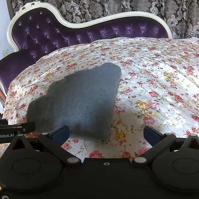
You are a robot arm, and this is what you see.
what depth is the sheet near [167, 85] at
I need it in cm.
around 30.3 cm

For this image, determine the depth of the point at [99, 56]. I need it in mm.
around 501 mm

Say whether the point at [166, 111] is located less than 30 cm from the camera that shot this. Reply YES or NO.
YES

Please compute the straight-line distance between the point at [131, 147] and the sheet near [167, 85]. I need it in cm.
around 23.4 cm

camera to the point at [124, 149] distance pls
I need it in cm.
around 17.7 cm

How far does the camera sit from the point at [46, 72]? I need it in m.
around 0.514 m

